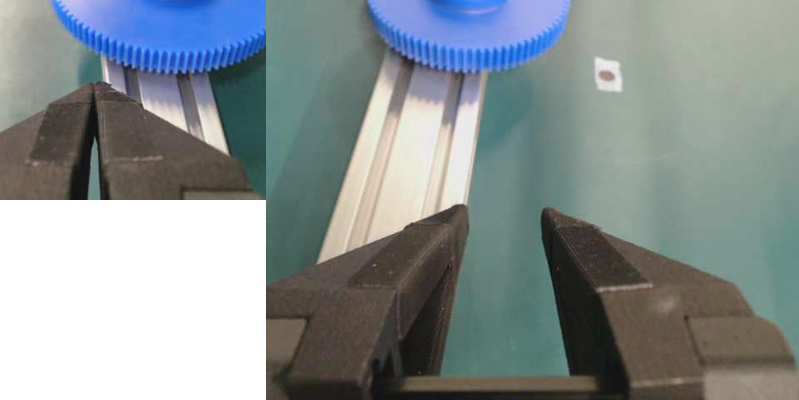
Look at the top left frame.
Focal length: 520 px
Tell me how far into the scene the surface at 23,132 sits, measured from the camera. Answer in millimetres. Looks like 110 mm.
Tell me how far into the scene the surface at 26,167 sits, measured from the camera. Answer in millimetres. Looks like 92 mm.
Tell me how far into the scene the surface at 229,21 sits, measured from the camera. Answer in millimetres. Looks like 299 mm.
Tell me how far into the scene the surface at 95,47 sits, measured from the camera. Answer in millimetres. Looks like 295 mm.
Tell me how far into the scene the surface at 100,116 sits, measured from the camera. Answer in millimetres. Looks like 118 mm.
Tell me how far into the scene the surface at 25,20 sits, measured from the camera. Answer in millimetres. Looks like 373 mm.
